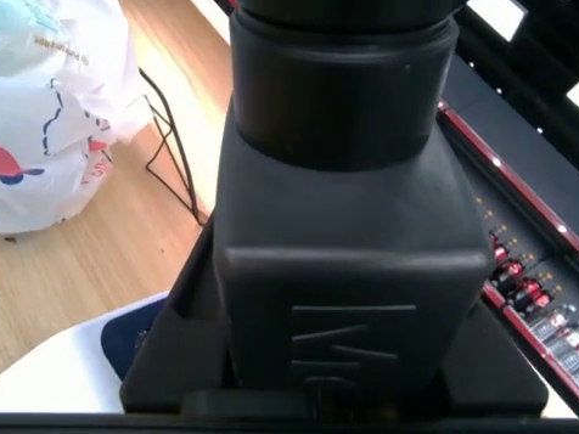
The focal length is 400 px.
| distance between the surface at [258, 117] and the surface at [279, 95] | 0.006 m. |
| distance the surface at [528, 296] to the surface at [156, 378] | 2.327 m. |
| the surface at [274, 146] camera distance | 0.062 m. |
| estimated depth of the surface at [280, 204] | 0.057 m. |
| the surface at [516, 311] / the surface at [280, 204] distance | 2.288 m. |
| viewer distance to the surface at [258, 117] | 0.061 m. |
